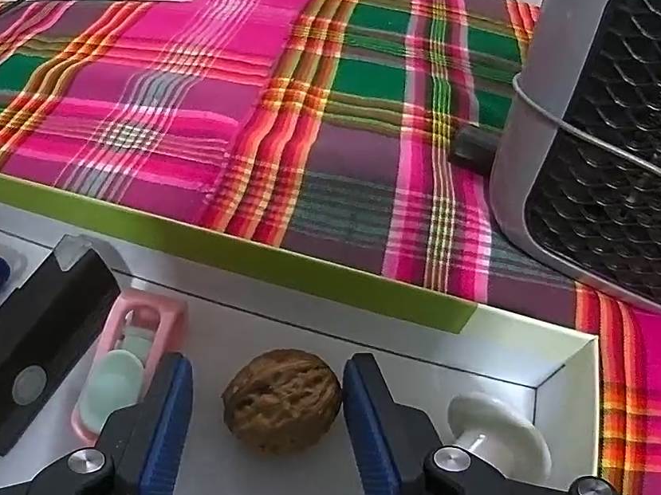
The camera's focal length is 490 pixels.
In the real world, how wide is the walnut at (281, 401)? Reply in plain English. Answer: Side to side, the width of the walnut at (281, 401) is about 28 millimeters.
